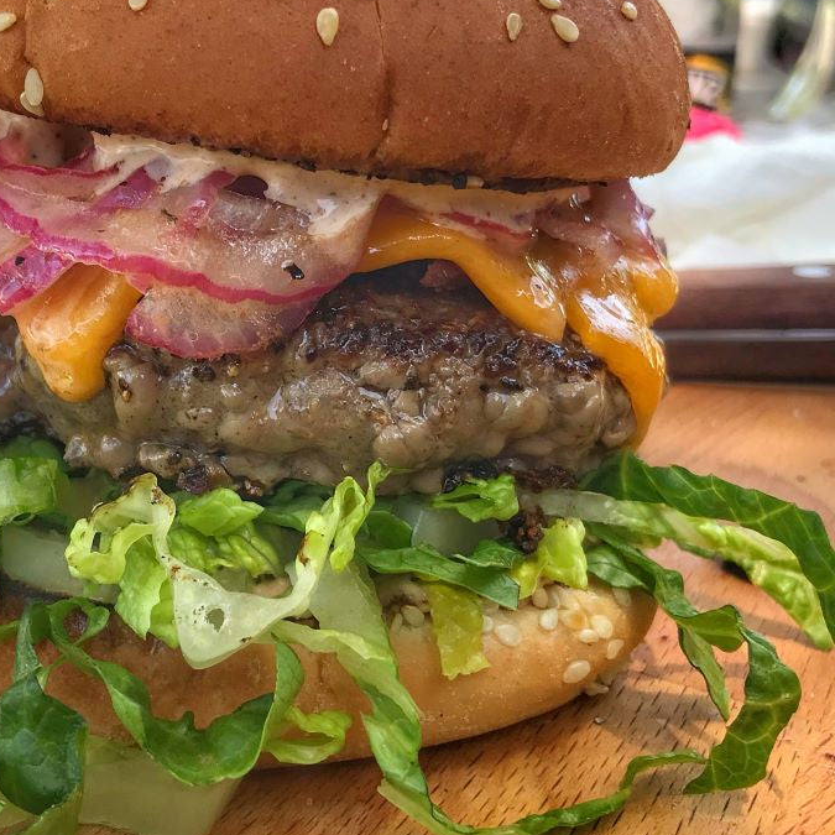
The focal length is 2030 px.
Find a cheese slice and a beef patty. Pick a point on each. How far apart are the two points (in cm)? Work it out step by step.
Cheese slice: at (398, 240), depth ≈ 27.1 cm
Beef patty: at (318, 392), depth ≈ 26.8 cm
Difference in the image plane ≈ 2.3 cm
Depth difference = 27.1 − 26.8 = 0.3 cm
Total distance = √(difference in the image plane² + depth difference²) = √(2.3² + 0.3²) = 2.3 cm
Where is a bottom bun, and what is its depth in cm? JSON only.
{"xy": [439, 698], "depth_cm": 26.9}
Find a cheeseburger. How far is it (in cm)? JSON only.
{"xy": [293, 212], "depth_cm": 26.6}
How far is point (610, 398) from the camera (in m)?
0.28
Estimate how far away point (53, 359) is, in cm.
27.1
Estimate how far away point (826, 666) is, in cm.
30.4
